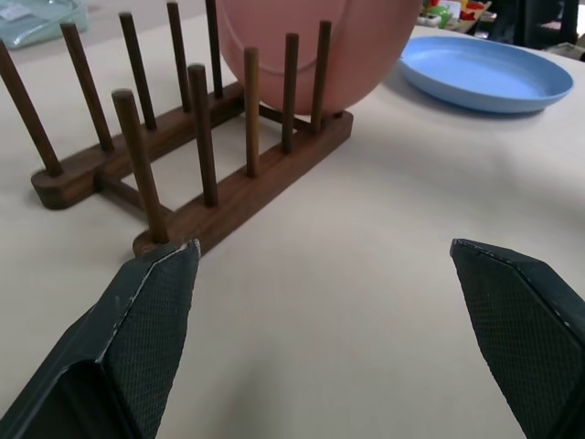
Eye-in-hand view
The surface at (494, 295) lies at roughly 8.2 centimeters from the camera.
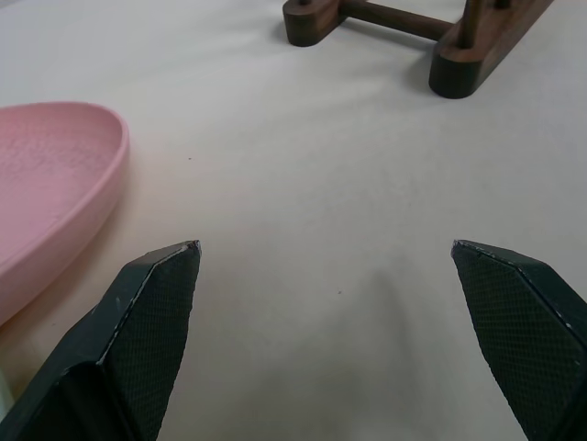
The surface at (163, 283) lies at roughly 7.7 centimeters from the camera.
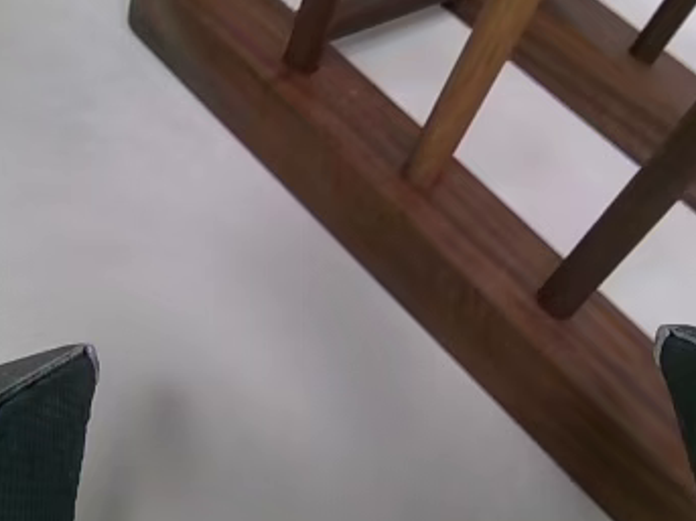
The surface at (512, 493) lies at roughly 14.1 centimeters from the camera.
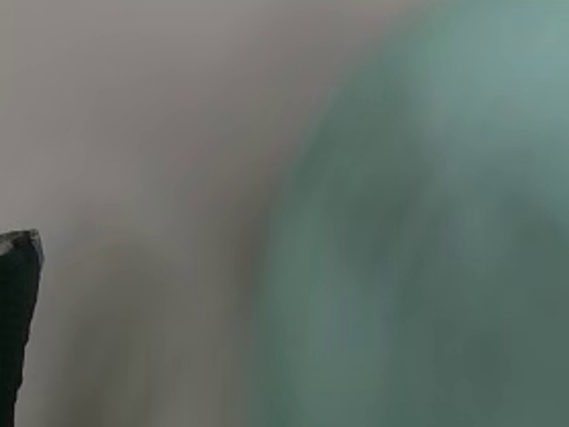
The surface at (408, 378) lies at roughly 12.6 centimeters from the camera.
